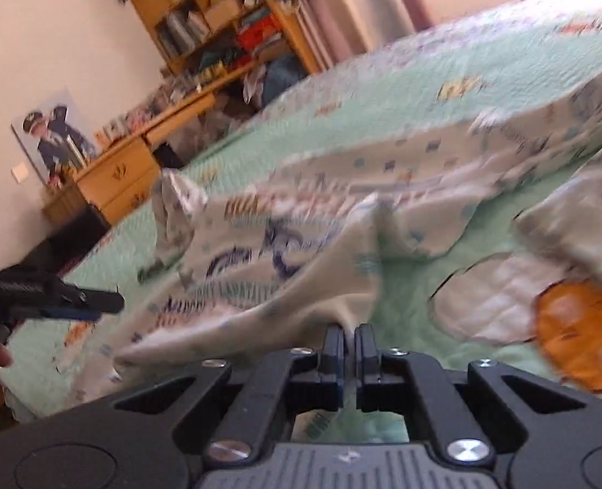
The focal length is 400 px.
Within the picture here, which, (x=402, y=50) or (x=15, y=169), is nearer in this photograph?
(x=402, y=50)

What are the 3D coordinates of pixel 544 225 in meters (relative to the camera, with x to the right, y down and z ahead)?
(0.132, -0.010, 0.193)

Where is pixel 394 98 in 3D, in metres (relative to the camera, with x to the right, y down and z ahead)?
(0.158, -0.252, 0.654)

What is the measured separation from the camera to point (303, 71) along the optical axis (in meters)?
2.358

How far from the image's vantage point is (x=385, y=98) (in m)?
0.704

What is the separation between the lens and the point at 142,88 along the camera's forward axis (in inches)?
95.61

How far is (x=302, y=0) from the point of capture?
7.300 feet

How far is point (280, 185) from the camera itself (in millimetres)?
488

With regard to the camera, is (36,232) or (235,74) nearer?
(36,232)

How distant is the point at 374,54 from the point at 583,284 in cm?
155.2

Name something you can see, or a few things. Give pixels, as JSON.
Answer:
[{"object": "shirt", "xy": [296, 273]}]

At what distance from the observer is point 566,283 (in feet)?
0.538

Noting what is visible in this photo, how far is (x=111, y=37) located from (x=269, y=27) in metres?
1.101

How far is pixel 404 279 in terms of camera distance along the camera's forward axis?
0.239 m

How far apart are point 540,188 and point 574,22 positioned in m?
0.651

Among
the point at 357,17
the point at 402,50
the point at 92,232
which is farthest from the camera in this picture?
the point at 357,17

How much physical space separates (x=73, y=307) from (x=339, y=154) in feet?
1.003

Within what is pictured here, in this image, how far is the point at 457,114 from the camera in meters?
0.436
